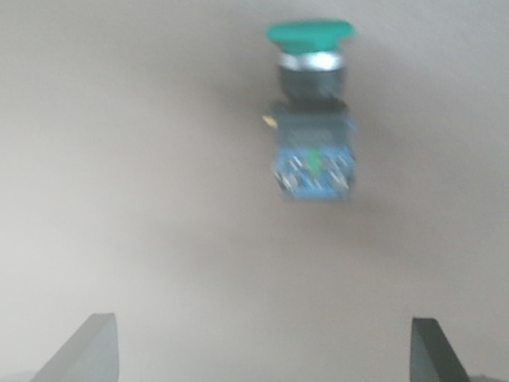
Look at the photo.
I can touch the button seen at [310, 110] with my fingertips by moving 15 mm right, 69 mm up and 67 mm forward.
